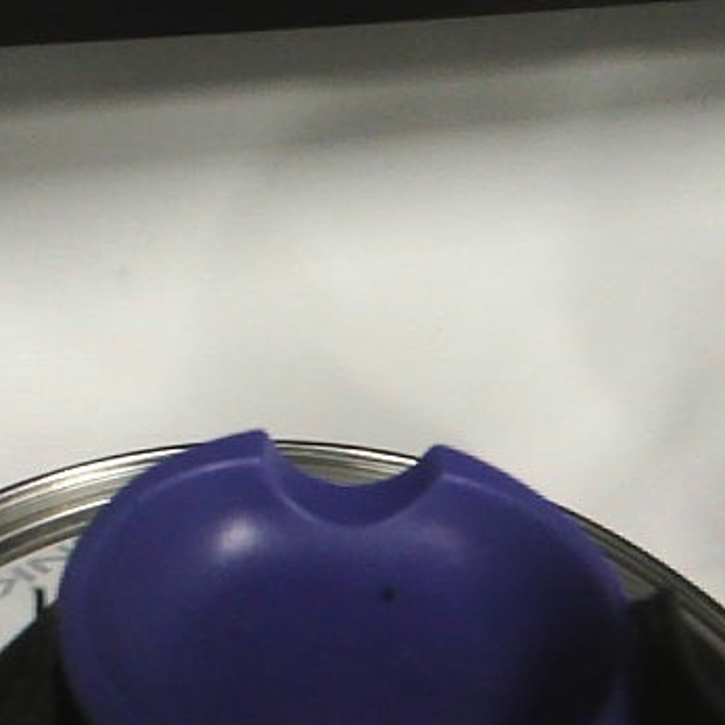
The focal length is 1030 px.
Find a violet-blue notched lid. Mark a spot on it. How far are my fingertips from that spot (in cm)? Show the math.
Where the fingertips would meet: at (363, 665), depth ~ 11.6 cm
Violet-blue notched lid: at (368, 680), depth ~ 11.1 cm
Forward = object depth - fingertip depth = 11.1 - 11.6 = -0.5 cm
Right of the fingertips ~ 0.1 cm
Down from the fingertips ~ 0.0 cm
Straight-line distance = sqrt(forward**2 + right**2 + down**2) = sqrt((-0.5)**2 + 0.1**2 + 0.0**2) = 0.5 cm
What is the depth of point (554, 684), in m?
0.11
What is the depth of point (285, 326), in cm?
31.8
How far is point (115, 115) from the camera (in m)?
0.27
